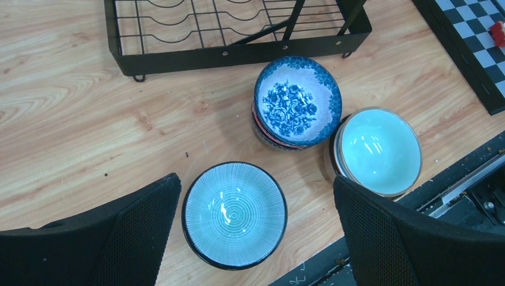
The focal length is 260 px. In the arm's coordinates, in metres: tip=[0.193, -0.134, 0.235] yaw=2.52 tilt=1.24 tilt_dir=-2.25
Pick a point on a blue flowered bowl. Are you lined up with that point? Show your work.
Blue flowered bowl: at (297, 92)
Where the gripper would land, going straight down: (234, 210)
Offset right in the image ≈ 0.083 m
Offset up in the image ≈ 0.170 m
Image right, in the arm's axes = (cos(yaw), sin(yaw)) = (cos(2.52), sin(2.52)) = (-0.813, 0.582)
Image up, in the arm's axes = (-sin(yaw), cos(yaw)) = (-0.582, -0.813)
Move = offset right × image right + offset up × image up = 0.083 × (-0.813, 0.582) + 0.170 × (-0.582, -0.813) = (-0.166, -0.090) m
New position = tip + move = (0.193, -0.134) + (-0.166, -0.090) = (0.027, -0.224) m
Distance to move = √((-0.166)² + (-0.090)²) = 0.189 m
Lined up (within 0.02 m)? 0.189 ≥ 0.02, so no
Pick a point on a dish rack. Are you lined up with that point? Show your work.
Dish rack: at (171, 35)
Where the gripper would land, going straight down: (234, 210)
Offset right in the image ≈ -0.119 m
Offset up in the image ≈ 0.293 m
Image right, in the arm's axes = (cos(yaw), sin(yaw)) = (cos(2.52), sin(2.52)) = (-0.813, 0.582)
Image up, in the arm's axes = (-sin(yaw), cos(yaw)) = (-0.582, -0.813)
Move = offset right × image right + offset up × image up = -0.119 × (-0.813, 0.582) + 0.293 × (-0.582, -0.813) = (-0.074, -0.307) m
New position = tip + move = (0.193, -0.134) + (-0.074, -0.307) = (0.119, -0.441) m
Distance to move = √((-0.074)² + (-0.307)²) = 0.316 m
Lined up (within 0.02 m)? 0.316 ≥ 0.02, so no
